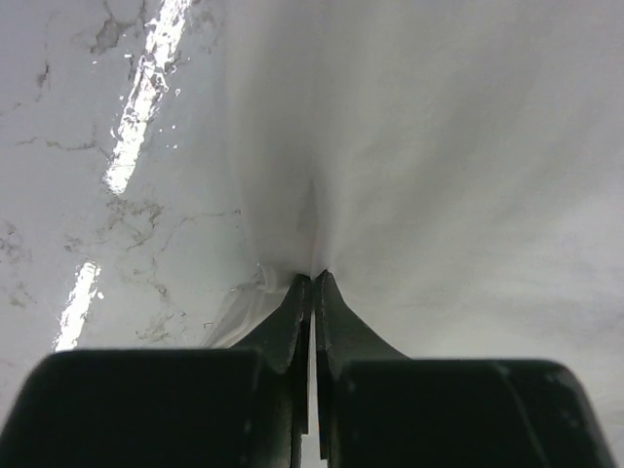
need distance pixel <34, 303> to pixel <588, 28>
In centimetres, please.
Approximately 21.0 centimetres
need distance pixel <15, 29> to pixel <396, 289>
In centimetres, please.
Approximately 14.9 centimetres
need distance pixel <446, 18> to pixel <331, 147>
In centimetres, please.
Approximately 5.0 centimetres
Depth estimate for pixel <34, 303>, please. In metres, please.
Approximately 0.139 metres
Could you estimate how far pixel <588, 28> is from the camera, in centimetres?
Approximately 11.8 centimetres
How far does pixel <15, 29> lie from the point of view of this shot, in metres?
Approximately 0.096 metres
